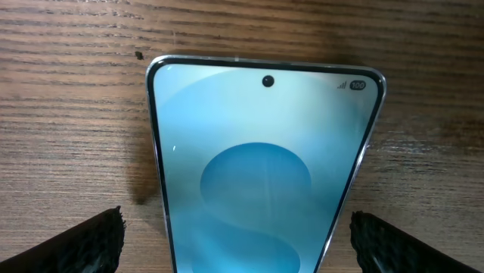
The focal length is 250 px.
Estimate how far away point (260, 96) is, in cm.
7.5
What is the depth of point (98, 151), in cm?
9.1
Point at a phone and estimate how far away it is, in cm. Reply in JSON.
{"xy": [262, 123], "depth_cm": 8.0}
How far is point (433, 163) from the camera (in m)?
0.099
